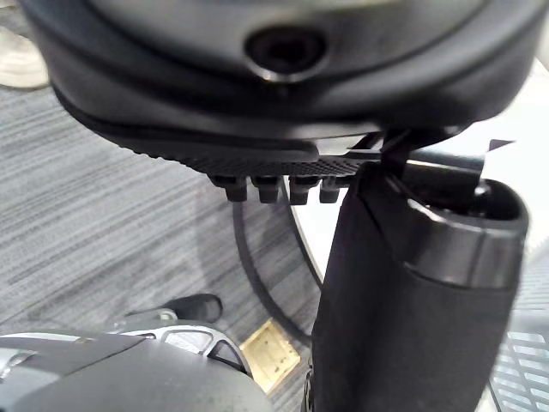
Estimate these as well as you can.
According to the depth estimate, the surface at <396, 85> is 4.5 cm from the camera.
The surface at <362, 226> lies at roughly 6.1 cm from the camera.
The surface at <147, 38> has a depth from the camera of 4.1 cm.
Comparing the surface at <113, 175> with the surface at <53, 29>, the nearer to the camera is the surface at <53, 29>.
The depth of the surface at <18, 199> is 49.7 cm.
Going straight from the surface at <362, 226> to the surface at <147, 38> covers 5.5 cm.
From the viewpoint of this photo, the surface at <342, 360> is 6.5 cm away.
